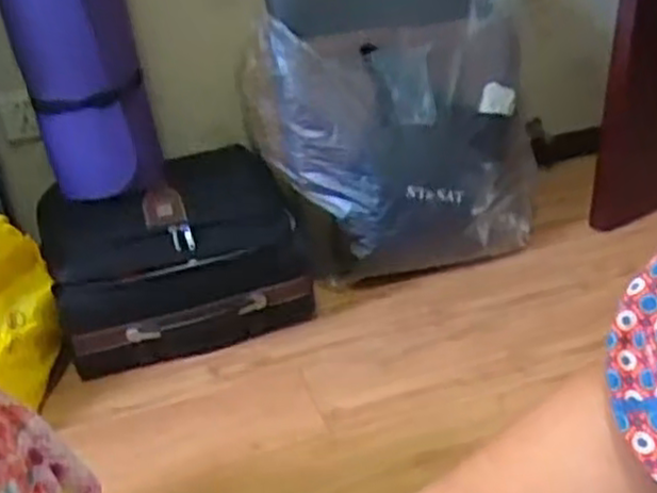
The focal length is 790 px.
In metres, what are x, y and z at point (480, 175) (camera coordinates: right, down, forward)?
(0.294, -0.138, 1.517)

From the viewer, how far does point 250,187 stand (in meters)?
1.533

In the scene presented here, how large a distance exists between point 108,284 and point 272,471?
1.348 ft

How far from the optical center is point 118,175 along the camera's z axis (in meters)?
1.368

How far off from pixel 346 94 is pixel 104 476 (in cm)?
79.7

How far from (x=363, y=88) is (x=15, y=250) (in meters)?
0.682

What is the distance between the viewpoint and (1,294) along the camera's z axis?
126.8cm

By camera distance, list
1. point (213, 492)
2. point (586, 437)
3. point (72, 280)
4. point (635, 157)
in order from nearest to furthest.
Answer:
point (586, 437) < point (213, 492) < point (72, 280) < point (635, 157)

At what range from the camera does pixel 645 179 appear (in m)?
1.643

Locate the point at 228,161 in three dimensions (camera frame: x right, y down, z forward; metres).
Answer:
(-0.200, -0.170, 1.577)

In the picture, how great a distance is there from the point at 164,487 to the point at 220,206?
1.661 ft

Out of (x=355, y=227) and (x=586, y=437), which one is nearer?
(x=586, y=437)

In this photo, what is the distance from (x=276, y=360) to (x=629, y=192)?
32.78 inches

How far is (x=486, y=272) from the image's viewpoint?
1581mm

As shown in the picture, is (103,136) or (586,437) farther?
(103,136)

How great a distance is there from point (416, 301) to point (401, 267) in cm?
8.7

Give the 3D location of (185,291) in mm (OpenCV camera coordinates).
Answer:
(-243, 76, 1341)

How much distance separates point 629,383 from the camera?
36.4 cm

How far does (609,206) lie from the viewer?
65.06 inches

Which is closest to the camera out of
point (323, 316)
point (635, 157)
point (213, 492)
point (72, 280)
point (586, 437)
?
point (586, 437)

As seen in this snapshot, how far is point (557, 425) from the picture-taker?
38.9 cm

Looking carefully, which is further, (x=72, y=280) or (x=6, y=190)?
(x=6, y=190)

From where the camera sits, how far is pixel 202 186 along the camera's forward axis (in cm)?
147.0
